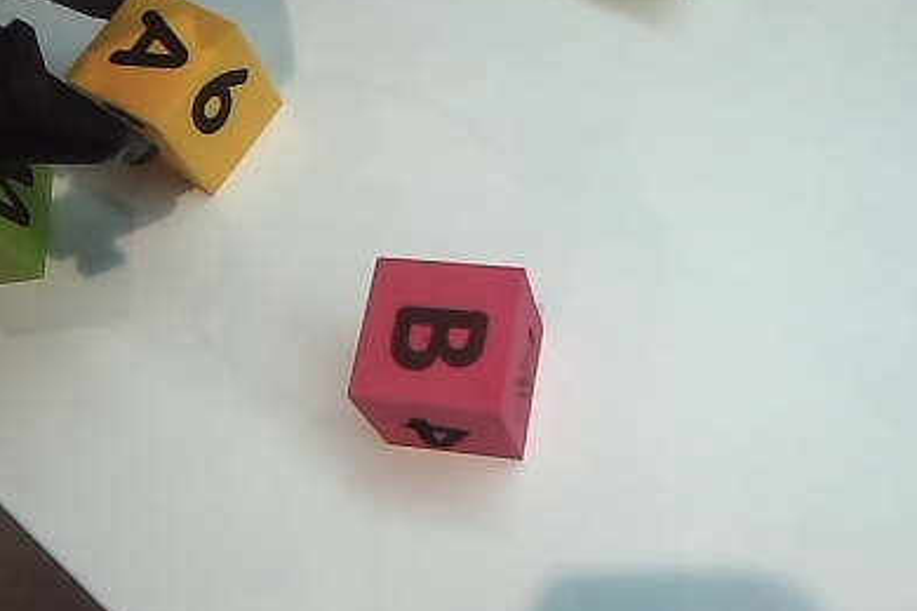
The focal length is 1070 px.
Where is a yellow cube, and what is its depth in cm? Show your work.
Pixel: (170, 59)
Endpoints: (145, 126), (230, 22)
Apparent size = √((230 - 145)² + (126 - 22)²) = 134 px
Real size ≈ 5.1 cm
Distance from the camera = focal length × real size / apparent size = 1070 × 5.1 / 134 = 40.7 cm
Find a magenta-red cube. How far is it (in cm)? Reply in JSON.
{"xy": [452, 330], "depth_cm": 34.1}
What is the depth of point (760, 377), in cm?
36.8
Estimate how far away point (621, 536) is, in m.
0.36
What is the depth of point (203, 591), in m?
0.38
